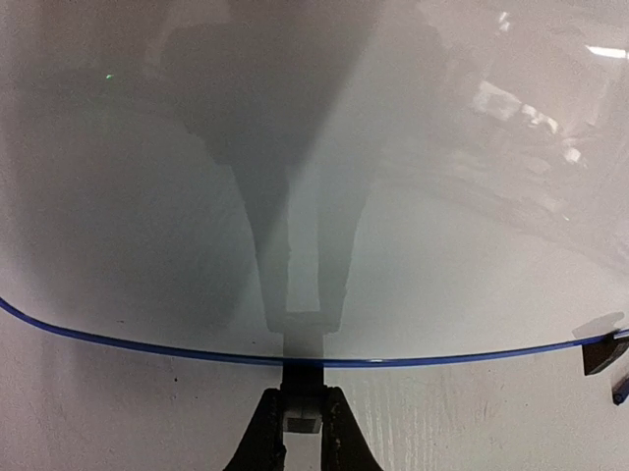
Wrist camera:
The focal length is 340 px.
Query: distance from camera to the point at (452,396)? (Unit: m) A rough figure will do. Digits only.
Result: 0.13
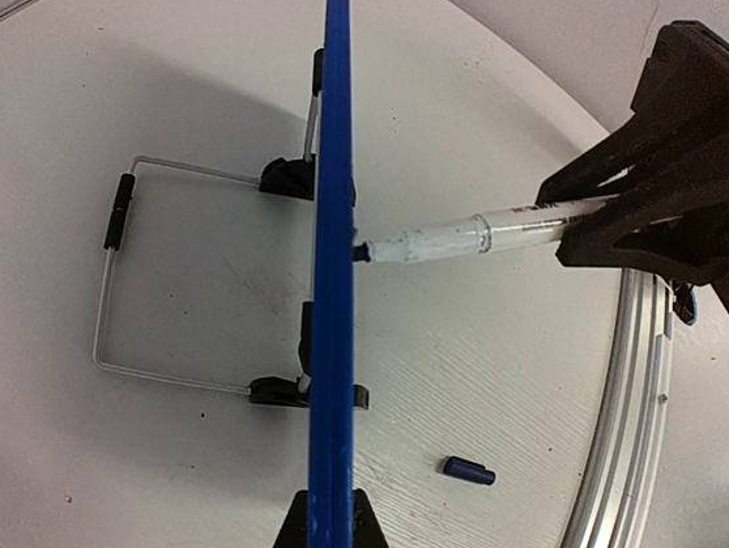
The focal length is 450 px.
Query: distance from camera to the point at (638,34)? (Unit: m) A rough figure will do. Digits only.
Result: 0.53
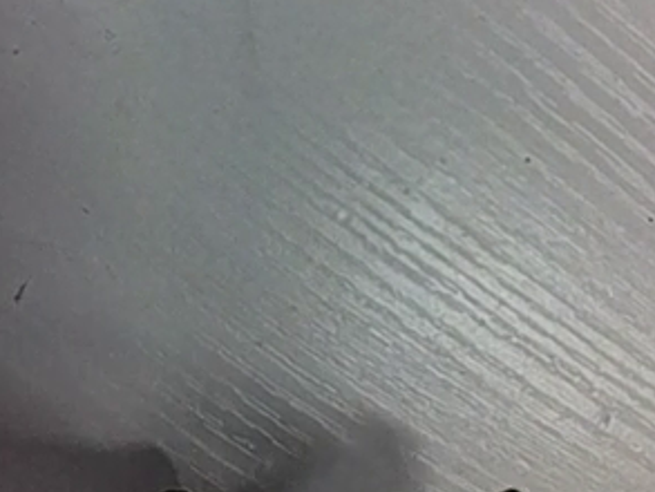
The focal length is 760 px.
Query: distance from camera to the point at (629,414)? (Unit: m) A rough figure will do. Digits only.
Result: 0.12
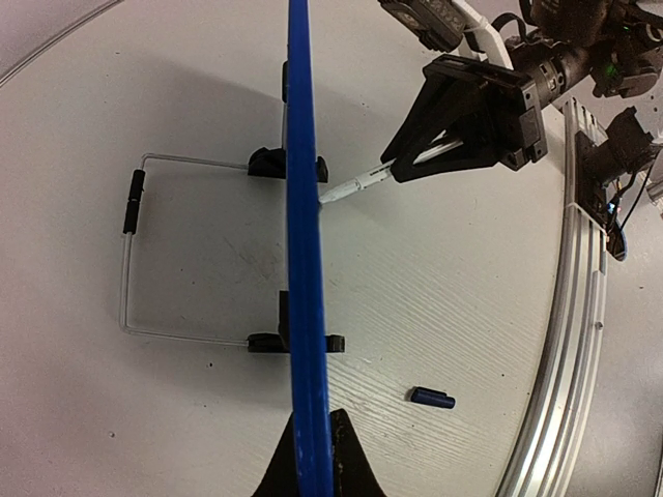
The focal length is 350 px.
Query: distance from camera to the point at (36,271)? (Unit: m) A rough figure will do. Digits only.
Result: 0.23
